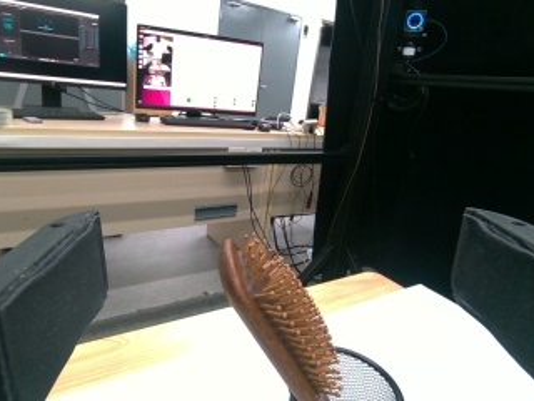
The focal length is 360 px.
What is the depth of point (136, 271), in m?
1.780
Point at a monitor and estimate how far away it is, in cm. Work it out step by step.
Location: (197, 69)
Opposite edges: (135, 66), (257, 83)
Apparent size = sqrt((257 - 135)**2 + (83 - 66)**2) = 123 px
Actual size ~ 60.6 cm
Distance = focal length * actual size / apparent size = 360 * 60.6 / 123 = 177.4 cm
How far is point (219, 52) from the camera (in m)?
1.725
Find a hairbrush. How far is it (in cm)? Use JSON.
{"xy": [271, 299], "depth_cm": 21.2}
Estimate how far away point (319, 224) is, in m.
1.601
